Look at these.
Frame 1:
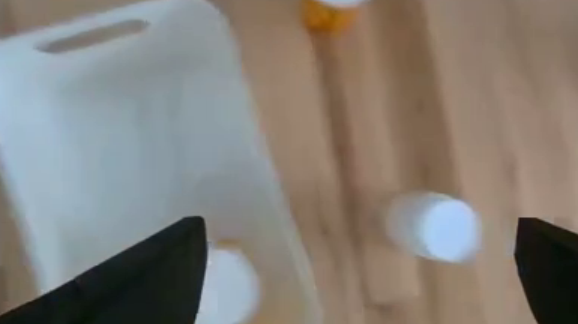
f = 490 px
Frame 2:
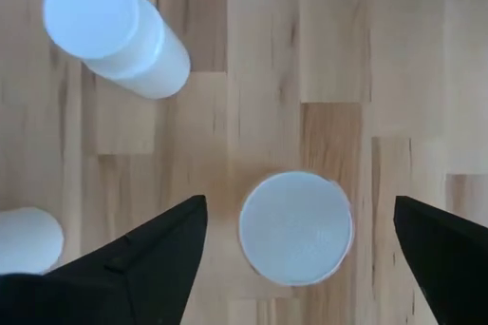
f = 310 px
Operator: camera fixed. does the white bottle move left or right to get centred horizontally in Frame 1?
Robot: Left
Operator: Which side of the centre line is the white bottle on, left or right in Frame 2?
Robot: Left
